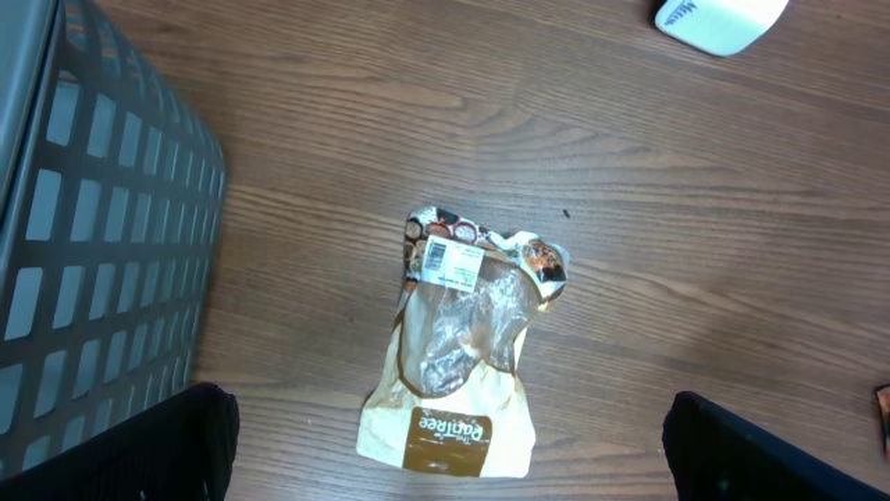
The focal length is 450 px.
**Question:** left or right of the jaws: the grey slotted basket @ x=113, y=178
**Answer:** Left!

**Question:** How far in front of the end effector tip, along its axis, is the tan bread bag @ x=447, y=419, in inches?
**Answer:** Roughly 8 inches.

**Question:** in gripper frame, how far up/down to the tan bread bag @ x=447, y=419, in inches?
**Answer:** Move 9 inches down.

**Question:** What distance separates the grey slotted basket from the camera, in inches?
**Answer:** 8 inches, roughly.

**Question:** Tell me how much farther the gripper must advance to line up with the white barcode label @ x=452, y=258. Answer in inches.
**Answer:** It's 11 inches.

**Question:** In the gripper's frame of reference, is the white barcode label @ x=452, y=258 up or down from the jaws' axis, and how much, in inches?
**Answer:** You'd move 4 inches down.

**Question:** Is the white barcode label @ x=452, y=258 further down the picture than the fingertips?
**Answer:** No.

